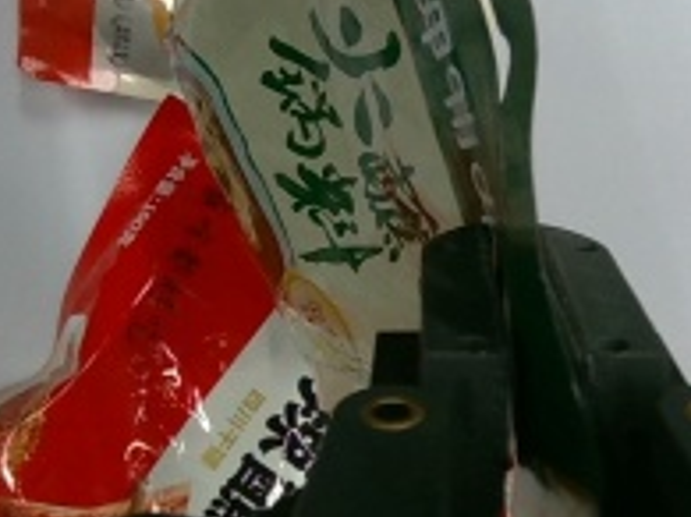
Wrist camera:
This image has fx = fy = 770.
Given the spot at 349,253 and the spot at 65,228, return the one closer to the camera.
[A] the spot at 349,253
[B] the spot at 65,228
A
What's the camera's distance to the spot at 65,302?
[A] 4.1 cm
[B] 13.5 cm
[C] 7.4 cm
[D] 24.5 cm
D
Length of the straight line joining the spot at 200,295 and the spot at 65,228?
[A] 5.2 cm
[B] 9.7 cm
A
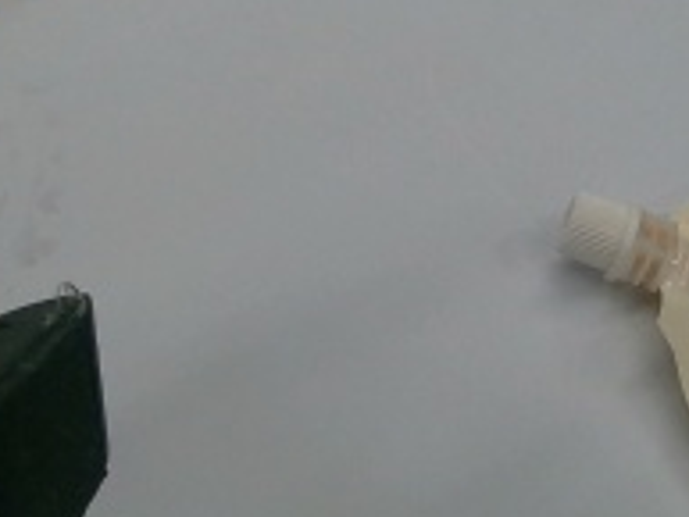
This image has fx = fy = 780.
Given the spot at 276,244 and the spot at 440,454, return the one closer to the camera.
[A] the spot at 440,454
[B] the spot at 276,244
A
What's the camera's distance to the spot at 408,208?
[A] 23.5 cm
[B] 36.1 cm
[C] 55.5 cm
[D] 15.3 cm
A
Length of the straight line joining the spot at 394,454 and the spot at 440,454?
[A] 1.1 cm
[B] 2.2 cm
A
